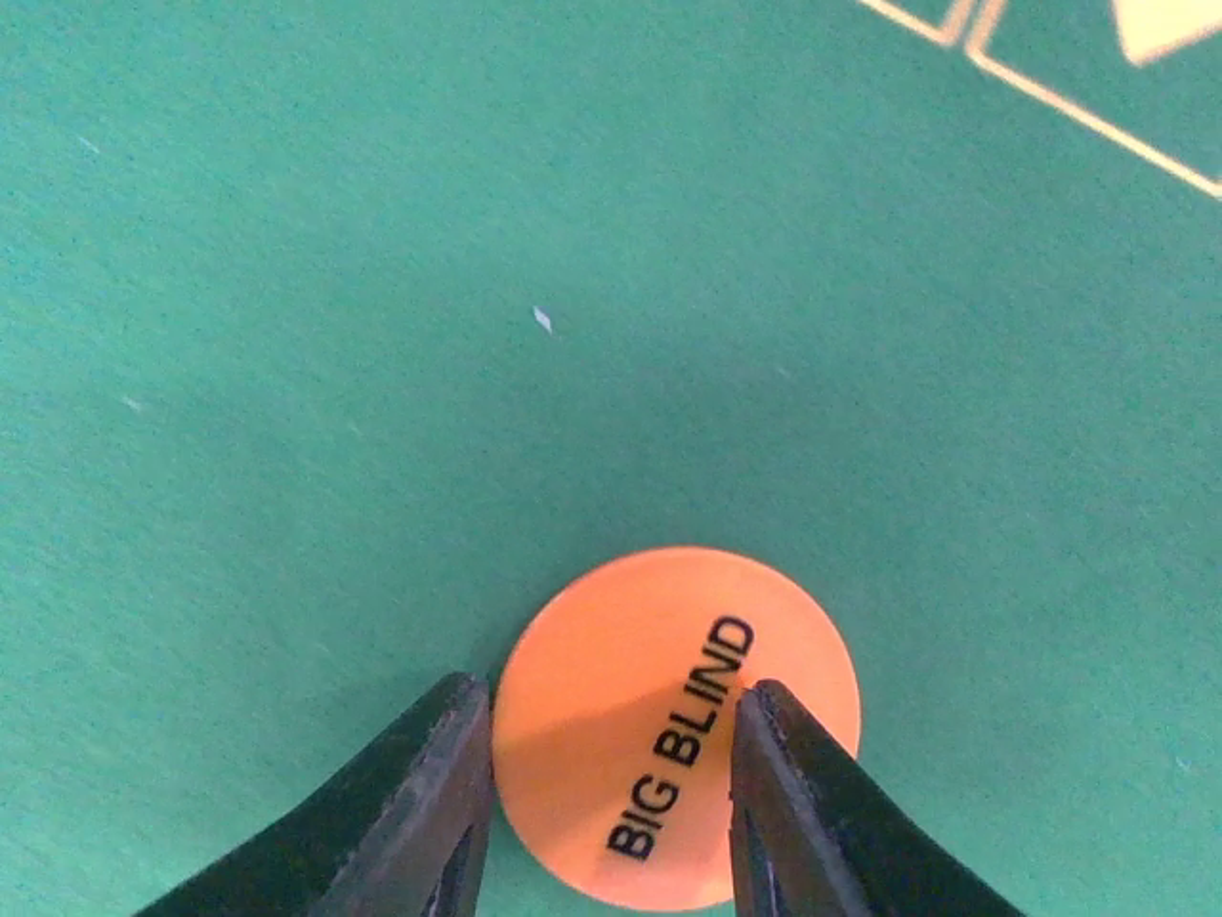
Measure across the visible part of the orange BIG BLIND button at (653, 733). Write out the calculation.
Physical size ≈ 4.8 cm
Edges: (543, 863), (786, 579)
Apparent size = √((786 − 543)² + (863 − 579)²) = 374 px
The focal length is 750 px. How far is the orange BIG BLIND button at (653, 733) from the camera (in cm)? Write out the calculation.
Distance from the camera = focal length × physical size / apparent size = 750 × 4.8 / 374 = 9.6 cm
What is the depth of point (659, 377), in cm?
9.5
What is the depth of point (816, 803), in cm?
6.3
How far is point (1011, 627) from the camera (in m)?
0.10
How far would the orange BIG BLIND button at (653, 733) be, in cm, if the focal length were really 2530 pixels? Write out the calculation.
Distance from the camera = focal length × physical size / apparent size = 2530 × 4.8 / 374 = 32.5 cm
